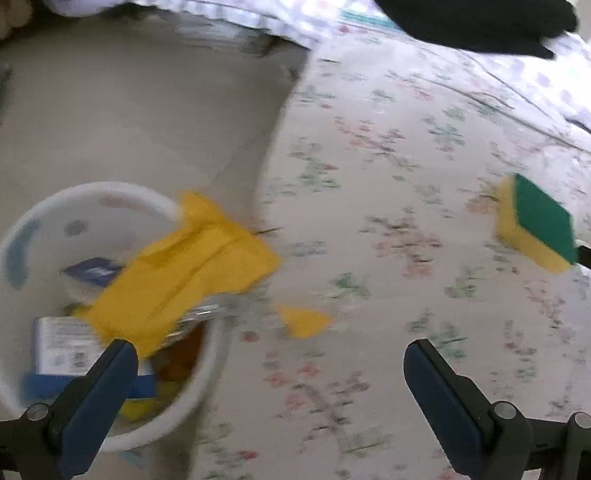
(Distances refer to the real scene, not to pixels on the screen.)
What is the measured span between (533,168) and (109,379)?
15.42 inches

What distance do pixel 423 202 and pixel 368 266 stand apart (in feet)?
0.24

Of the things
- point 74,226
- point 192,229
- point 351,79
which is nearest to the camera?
point 192,229

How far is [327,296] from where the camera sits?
0.18 m

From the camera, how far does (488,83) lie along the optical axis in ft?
0.94

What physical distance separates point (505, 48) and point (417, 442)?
0.40 meters

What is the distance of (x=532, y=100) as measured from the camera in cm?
27.9

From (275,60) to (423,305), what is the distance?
0.80 meters

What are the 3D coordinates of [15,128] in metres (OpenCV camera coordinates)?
(-0.693, -0.290, 0.545)

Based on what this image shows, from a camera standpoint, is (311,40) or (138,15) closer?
(311,40)

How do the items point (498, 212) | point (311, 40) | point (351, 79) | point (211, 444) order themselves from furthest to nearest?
point (311, 40) → point (351, 79) → point (498, 212) → point (211, 444)

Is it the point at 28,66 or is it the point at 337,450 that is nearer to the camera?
the point at 337,450

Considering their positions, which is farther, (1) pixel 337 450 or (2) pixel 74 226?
(2) pixel 74 226

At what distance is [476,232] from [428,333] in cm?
9.5

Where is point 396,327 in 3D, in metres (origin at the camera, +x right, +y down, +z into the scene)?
(0.060, 0.051, 0.180)

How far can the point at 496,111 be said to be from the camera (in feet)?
1.00

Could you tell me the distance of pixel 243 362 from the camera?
0.16m

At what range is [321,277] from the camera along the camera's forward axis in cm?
18.9

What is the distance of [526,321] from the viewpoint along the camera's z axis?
7.78 inches

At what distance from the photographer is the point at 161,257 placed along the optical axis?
0.18m

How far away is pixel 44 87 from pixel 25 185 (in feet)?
1.18

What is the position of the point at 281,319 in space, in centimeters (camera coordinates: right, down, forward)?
(-0.8, 4.4, 17.5)

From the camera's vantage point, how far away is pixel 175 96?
65.6 cm
